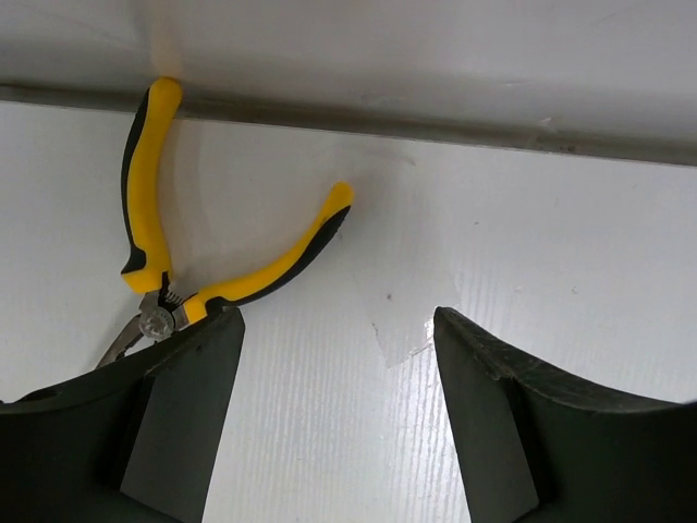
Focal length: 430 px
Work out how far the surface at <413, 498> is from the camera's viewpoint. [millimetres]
Close to 225 mm.

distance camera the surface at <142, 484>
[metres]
Somewhere near 0.08 m.

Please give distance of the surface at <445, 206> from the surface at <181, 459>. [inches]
Somewhere around 6 in.

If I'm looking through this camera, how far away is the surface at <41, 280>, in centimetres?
Looks like 21 cm.

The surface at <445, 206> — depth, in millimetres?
Roughly 203 mm.

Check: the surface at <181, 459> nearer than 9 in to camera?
Yes

